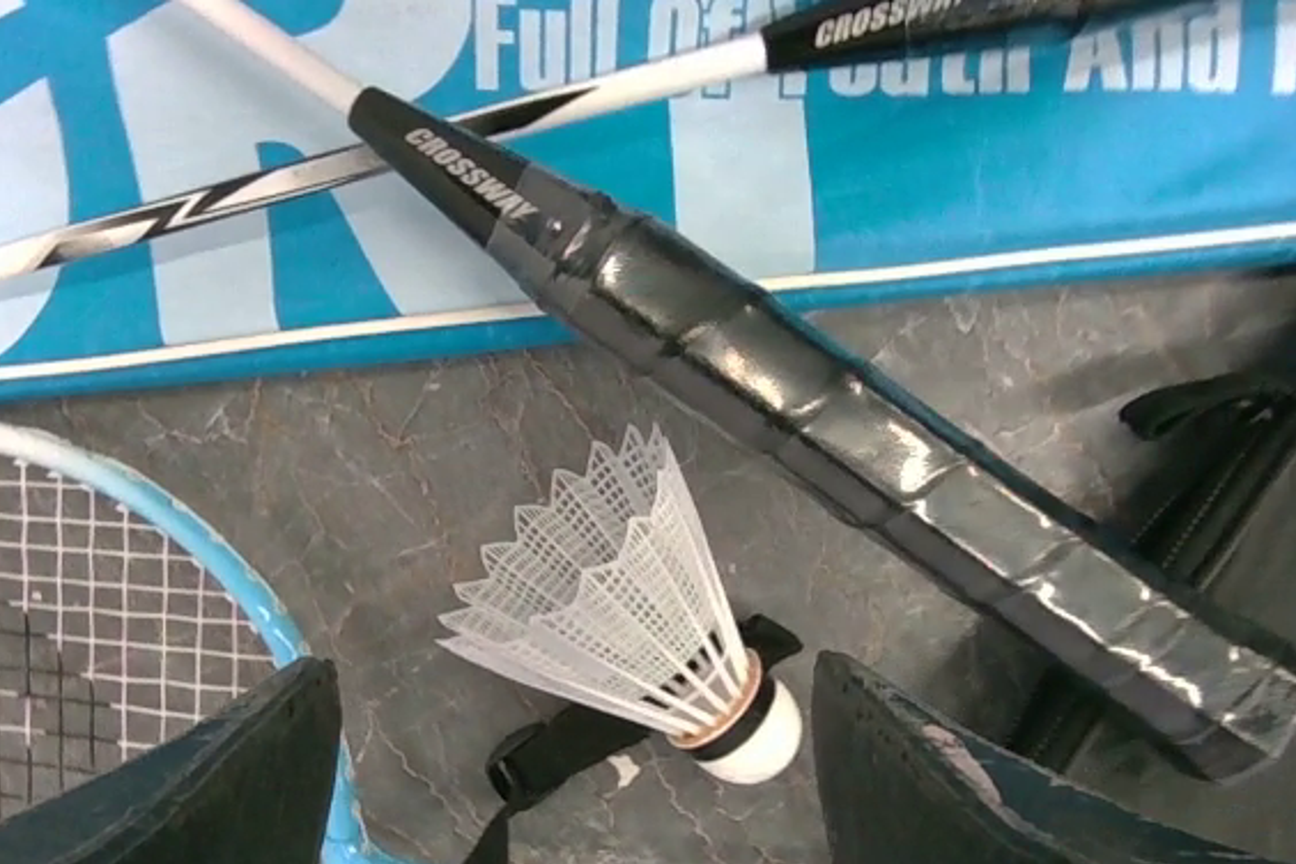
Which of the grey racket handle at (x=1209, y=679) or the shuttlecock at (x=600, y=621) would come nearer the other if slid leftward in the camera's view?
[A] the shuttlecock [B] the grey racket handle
[B] the grey racket handle
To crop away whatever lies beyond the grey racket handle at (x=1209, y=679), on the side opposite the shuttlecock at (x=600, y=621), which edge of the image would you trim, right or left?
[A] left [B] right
[B] right
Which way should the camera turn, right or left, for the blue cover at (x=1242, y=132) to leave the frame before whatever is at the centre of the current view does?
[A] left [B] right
[A] left
